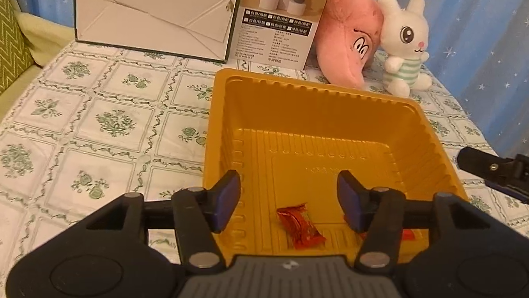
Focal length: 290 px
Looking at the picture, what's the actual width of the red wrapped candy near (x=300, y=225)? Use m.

A grasp on the red wrapped candy near (x=300, y=225) requires a jaw opening of about 0.026 meters.

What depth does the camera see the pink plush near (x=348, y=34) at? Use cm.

The depth of the pink plush near (x=348, y=34) is 48.5 centimeters.

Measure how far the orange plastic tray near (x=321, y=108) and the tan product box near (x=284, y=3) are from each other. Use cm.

From the orange plastic tray near (x=321, y=108) to the tan product box near (x=284, y=3) it is 18.6 centimeters.

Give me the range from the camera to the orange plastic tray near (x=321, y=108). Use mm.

From where the picture was taken, the orange plastic tray near (x=321, y=108) is about 354 millimeters away.

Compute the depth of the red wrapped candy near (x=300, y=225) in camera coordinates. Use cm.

Seen from the camera, the red wrapped candy near (x=300, y=225) lies at a depth of 25.7 centimeters.

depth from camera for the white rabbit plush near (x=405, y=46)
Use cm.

From where the picture was taken, the white rabbit plush near (x=405, y=46) is about 47.5 centimeters away.

